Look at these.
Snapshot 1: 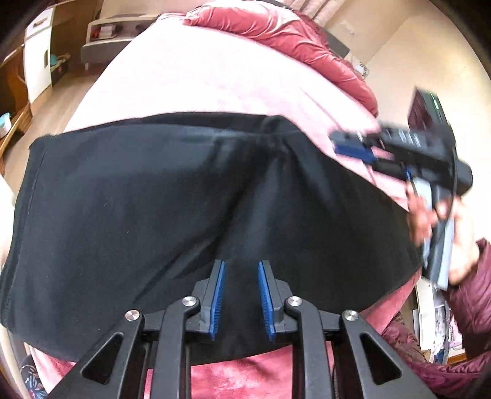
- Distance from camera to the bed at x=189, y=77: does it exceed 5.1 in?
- yep
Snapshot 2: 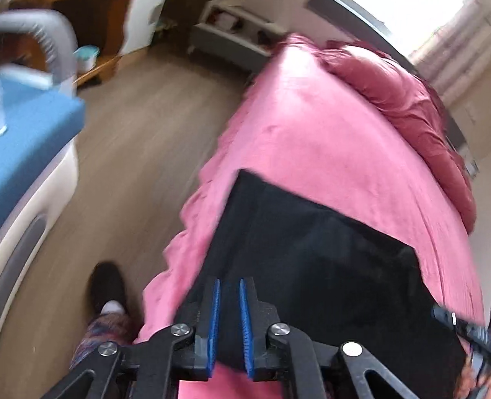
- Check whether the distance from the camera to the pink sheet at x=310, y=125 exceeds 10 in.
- yep
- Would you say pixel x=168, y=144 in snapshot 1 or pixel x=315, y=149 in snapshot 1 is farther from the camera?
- pixel x=315, y=149 in snapshot 1
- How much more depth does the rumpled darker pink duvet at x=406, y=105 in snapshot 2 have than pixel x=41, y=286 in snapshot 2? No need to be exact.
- 20 in
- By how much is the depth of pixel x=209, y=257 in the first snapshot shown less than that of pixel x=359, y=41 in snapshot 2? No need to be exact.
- 44 in
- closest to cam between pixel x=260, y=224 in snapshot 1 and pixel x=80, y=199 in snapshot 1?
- pixel x=80, y=199 in snapshot 1
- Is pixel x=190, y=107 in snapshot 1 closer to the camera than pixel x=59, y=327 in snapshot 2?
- yep
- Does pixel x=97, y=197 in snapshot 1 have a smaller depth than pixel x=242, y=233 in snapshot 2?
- yep
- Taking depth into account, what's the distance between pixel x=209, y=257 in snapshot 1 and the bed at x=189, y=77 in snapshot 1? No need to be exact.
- 11 in
